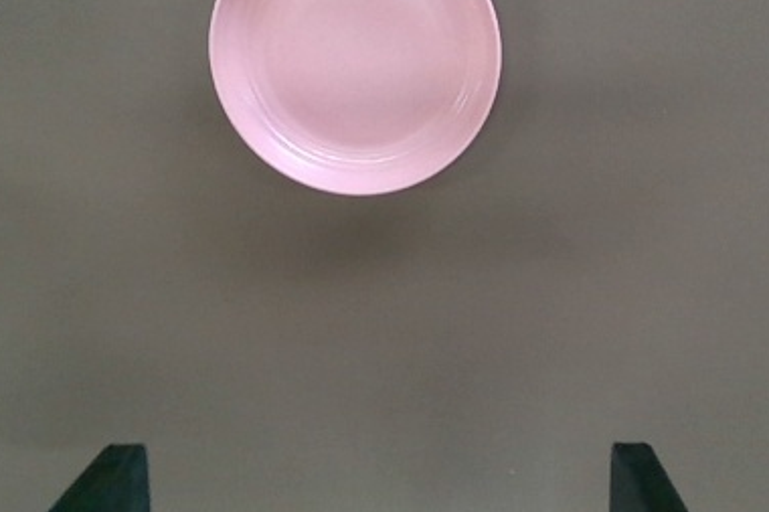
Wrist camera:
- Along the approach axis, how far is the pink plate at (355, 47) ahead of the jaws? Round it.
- Something like 16 in.
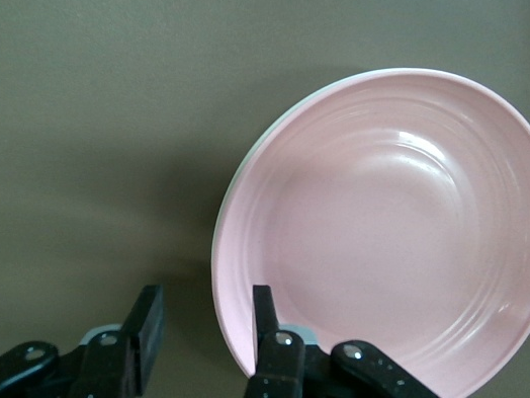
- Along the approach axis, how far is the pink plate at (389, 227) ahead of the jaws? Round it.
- Something like 3 in.
